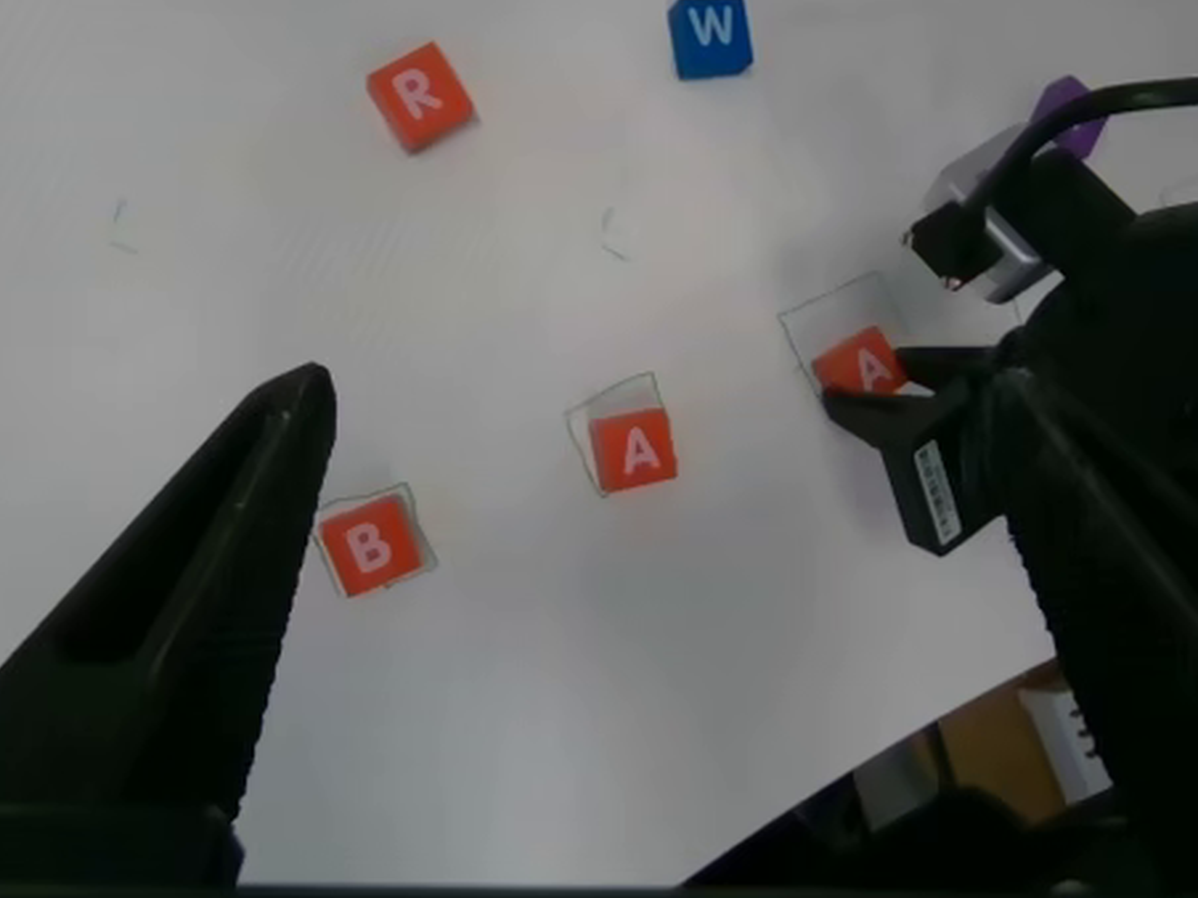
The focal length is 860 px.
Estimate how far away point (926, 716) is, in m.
0.401
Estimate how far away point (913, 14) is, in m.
0.401
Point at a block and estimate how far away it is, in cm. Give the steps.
Position in the image: (420, 94)
Edges: (398, 60), (442, 133)
Size in the image = √((442 - 398)² + (133 - 60)²) = 85 px
Physical size ≈ 3.1 cm
Distance from the camera = focal length · physical size / size in the image = 860 · 3.1 / 85 = 31.4 cm
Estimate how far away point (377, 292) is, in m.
0.334
